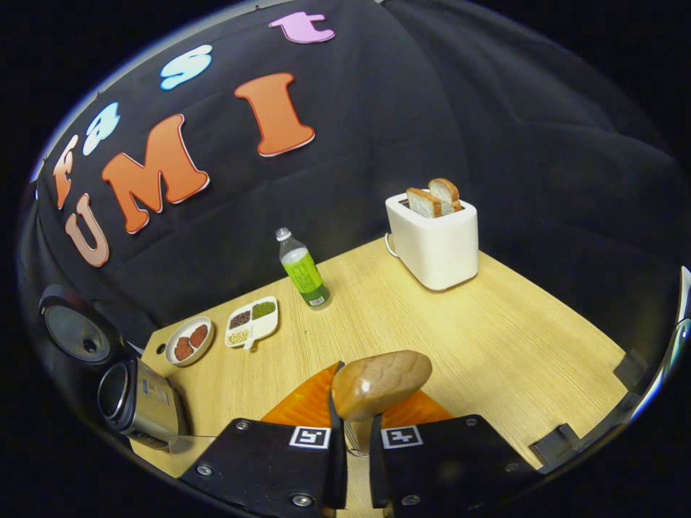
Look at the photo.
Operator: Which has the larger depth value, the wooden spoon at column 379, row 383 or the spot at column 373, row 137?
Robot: The spot at column 373, row 137 is further.
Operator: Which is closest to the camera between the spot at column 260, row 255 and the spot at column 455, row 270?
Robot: Should be the spot at column 455, row 270.
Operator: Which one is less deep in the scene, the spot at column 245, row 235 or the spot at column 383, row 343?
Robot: The spot at column 383, row 343, I think.
